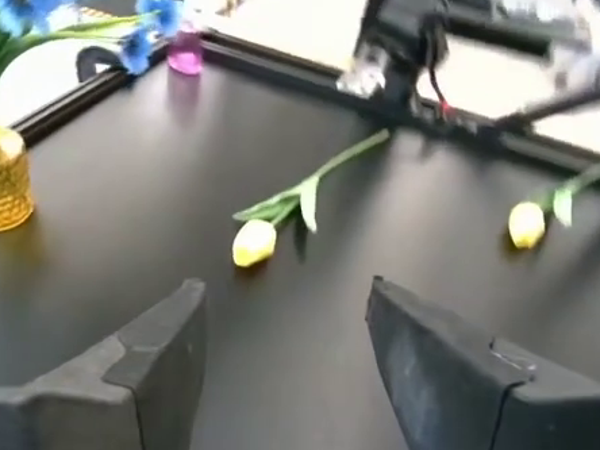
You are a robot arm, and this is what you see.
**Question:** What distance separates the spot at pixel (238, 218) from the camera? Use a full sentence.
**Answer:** The depth of the spot at pixel (238, 218) is 45.4 centimeters.

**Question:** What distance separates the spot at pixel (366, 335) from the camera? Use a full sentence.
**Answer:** The depth of the spot at pixel (366, 335) is 38.7 centimeters.

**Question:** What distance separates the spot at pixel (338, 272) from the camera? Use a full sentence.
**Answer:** The depth of the spot at pixel (338, 272) is 43.3 centimeters.

